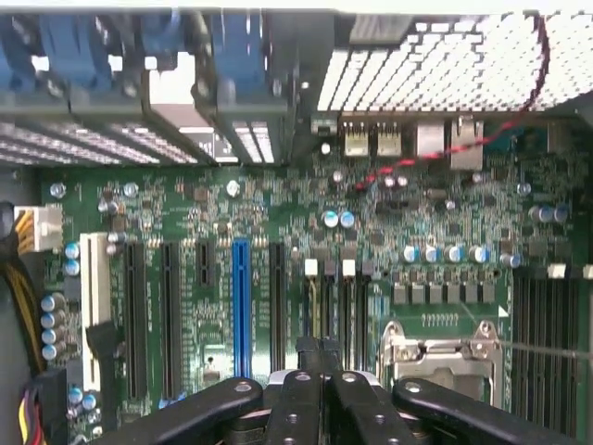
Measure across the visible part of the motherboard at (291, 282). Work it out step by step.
Actual size ≈ 27.7 cm
Opposite edges: (47, 299), (547, 266)
Apparent size = √((547 − 47)² + (299 − 266)²) = 501 px
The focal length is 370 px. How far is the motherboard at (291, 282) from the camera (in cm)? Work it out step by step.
Distance = focal length × actual size / apparent size = 370 × 27.7 / 501 = 20.5 cm
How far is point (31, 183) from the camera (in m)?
0.204
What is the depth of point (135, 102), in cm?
10.1
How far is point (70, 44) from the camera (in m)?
0.084
